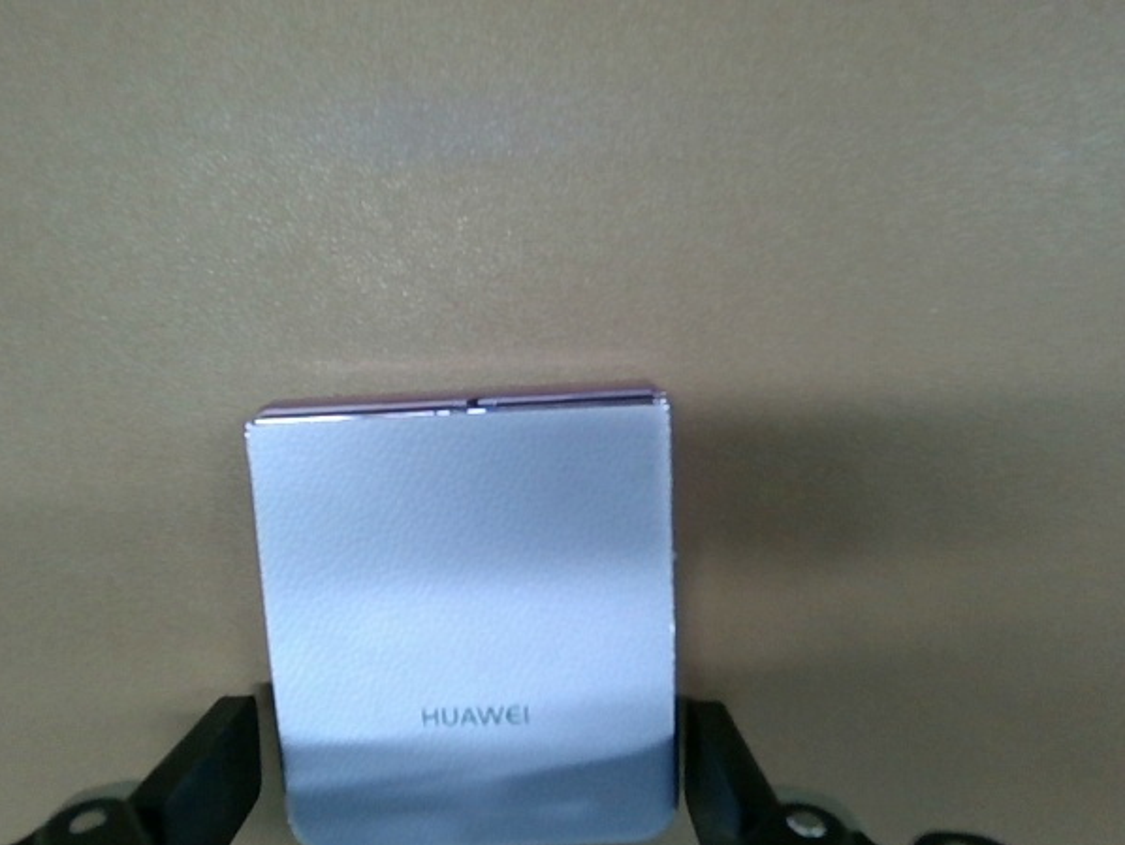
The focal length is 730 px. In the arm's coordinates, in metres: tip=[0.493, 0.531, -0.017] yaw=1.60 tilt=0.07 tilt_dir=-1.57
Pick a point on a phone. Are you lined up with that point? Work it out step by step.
Phone: pixel (469, 623)
Going straight down, the gripper lands at: (479, 719)
Gap right in the picture ~ 0.003 m
Gap up in the picture ~ 0.033 m
Picture right, in the arm's axes = (cos(yaw), sin(yaw)) = (cos(1.60), sin(1.60)) = (-0.029, 1.000)
Picture up, in the arm's axes = (-sin(yaw), cos(yaw)) = (-1.000, -0.029)
Move = gap right * picture right + gap up * picture up = 0.003 * (-0.029, 1.000) + 0.033 * (-1.000, -0.029) = (-0.033, 0.002) m
Target = tip + move = (0.493, 0.531) + (-0.033, 0.002) = (0.460, 0.533) m
Length of the move = sqrt((-0.033)**2 + 0.002**2) = 0.033 m
Lined up (within 0.02 m)? 0.033 >= 0.02, so no
